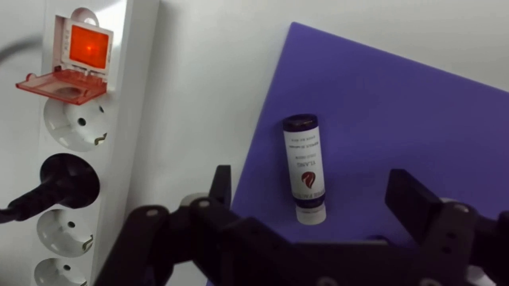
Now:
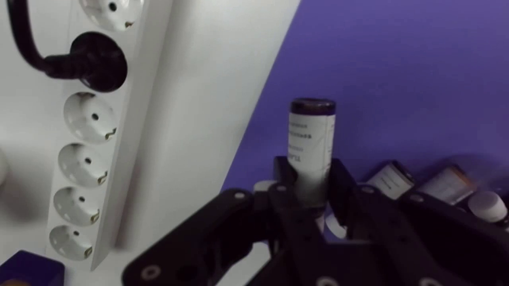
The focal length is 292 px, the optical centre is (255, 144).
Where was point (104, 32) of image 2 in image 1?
[73, 153]
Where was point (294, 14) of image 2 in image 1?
[263, 108]
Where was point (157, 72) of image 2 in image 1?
[133, 171]
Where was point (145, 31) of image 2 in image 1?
[116, 146]
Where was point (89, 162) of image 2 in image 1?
[68, 267]
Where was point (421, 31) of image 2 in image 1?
[388, 115]
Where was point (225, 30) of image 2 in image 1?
[197, 128]
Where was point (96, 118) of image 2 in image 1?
[72, 226]
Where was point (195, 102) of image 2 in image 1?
[174, 195]
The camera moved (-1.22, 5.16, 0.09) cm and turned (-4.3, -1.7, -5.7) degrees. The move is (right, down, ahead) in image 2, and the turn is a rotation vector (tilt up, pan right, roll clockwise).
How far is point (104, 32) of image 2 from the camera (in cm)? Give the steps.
Same point in image 1: (73, 153)
Lens distortion: small
With the camera's turn undone = (73, 153) rotated by (4.3, 1.7, 5.7) degrees = (85, 114)
Shift in y = 114 - 32 = 82 px
Pixels from centre = 114 - 144 = -30 px
Depth = (focal length * move down - pixels from centre * move ahead) / shift = (292 * 5.16 - (-30) * 0.09) / 82 = (1506.72 - (-2.7)) / 82 = 1509.42 / 82 = 18.4 cm
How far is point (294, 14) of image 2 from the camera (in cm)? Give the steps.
Same point in image 1: (263, 108)
Lens distortion: small
With the camera's turn undone = (263, 108) rotated by (4.3, 1.7, 5.7) degrees = (277, 87)
Shift in y = 87 - 14 = 73 px
Pixels from centre = 87 - 144 = -57 px
Depth = (focal length * move down - pixels from centre * move ahead) / shift = (292 * 5.16 - (-57) * 0.09) / 73 = (1506.72 - (-5.13)) / 73 = 1511.85 / 73 = 20.7 cm
